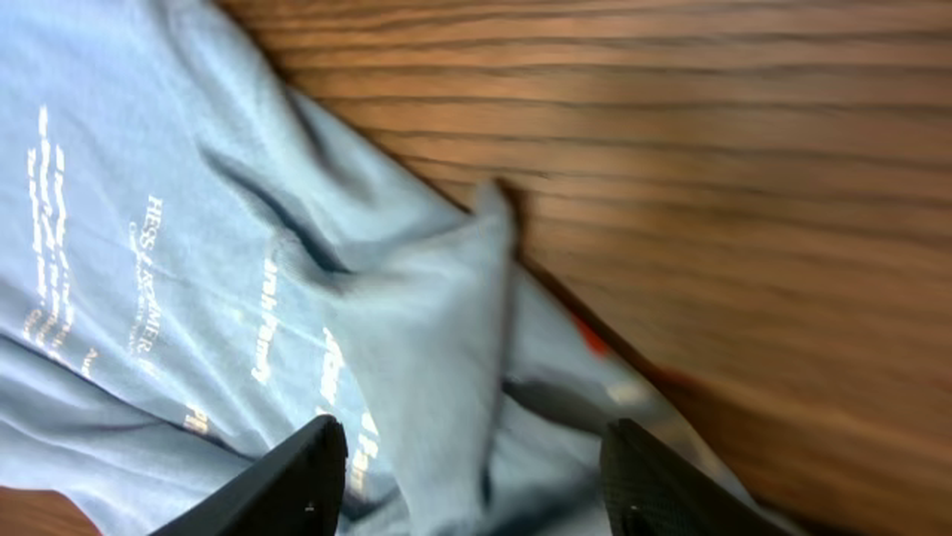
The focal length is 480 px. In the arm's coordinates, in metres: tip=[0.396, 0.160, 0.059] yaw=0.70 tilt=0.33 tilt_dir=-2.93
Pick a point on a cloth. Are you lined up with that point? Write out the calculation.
Cloth: pixel (253, 288)
Where the gripper would land: (531, 325)
Gap right in the image ≈ -0.111 m
Gap up in the image ≈ 0.000 m
Image right, in the arm's axes = (cos(yaw), sin(yaw)) = (cos(0.70), sin(0.70)) = (0.765, 0.644)
Image up, in the arm's axes = (-sin(yaw), cos(yaw)) = (-0.644, 0.765)
Move = gap right × image right + gap up × image up = -0.111 × (0.765, 0.644) + 0.000 × (-0.644, 0.765) = (-0.085, -0.071) m
New position = tip + move = (0.396, 0.160) + (-0.085, -0.071) = (0.311, 0.089) m
Distance to move = √((-0.085)² + (-0.071)²) = 0.111 m
Lined up (within 0.02 m)? 0.111 ≥ 0.02, so no
